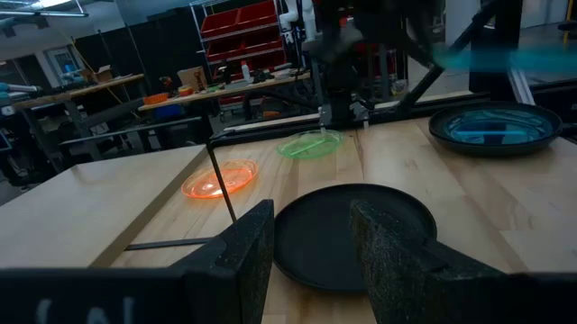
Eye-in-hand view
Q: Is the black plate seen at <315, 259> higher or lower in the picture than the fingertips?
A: Lower.
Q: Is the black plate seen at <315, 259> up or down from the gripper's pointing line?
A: Down.
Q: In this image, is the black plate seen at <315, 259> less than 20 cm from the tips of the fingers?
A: No.
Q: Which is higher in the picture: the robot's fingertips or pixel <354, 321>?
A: The robot's fingertips.
